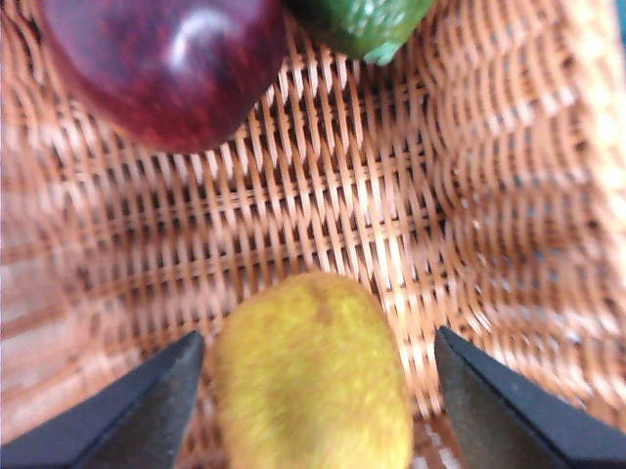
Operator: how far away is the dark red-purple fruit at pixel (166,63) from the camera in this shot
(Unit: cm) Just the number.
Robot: 10.4
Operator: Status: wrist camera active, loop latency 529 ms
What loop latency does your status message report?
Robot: 529 ms
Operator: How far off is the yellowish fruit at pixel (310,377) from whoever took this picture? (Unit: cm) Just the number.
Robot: 11.3
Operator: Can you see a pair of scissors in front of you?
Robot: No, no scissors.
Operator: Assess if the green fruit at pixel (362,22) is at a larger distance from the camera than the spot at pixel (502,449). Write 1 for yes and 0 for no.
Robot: 1
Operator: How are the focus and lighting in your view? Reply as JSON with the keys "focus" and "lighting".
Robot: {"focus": "soft, with blurry areas", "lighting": "bright"}
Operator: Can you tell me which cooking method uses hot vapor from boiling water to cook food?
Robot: Steaming
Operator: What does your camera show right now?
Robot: A woven wicker surface holds a yellowish rounded item between two dark gripper fingers, with a shiny dark red-purple item and a green item near the top.
